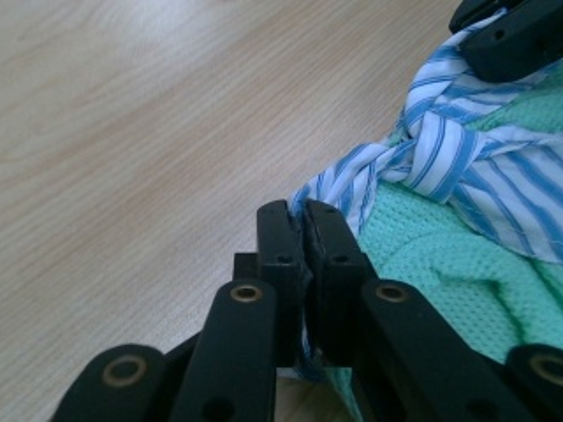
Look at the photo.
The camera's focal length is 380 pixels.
Give me the depth of the green knit located at (482, 291).
Answer:
102 mm
More than 60 mm between the camera and the spot at pixel (486, 329)? Reply YES or NO.
Answer:
YES
Do you think the spot at pixel (182, 238) or the spot at pixel (146, 78) is closer to the camera?
Answer:
the spot at pixel (182, 238)
Compute the depth of the spot at pixel (338, 90) in camera coordinates.
Answer:
156 mm
